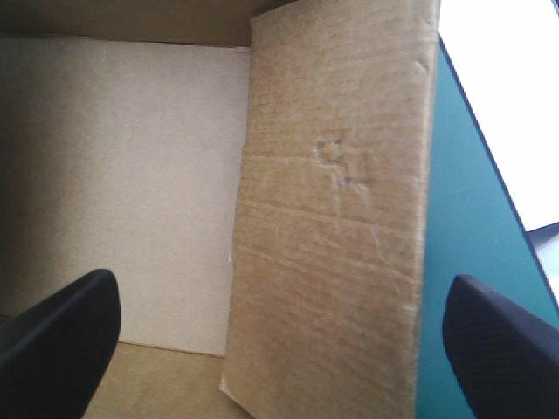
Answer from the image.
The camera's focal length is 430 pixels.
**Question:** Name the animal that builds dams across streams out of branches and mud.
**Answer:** The beaver

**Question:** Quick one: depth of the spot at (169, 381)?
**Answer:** Around 0.221 m

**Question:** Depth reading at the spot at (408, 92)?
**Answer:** Around 0.130 m

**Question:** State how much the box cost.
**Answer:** Can't tell from the photo

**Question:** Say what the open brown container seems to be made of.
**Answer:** Cardboard

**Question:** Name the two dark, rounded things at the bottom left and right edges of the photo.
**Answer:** The gripper's fingers

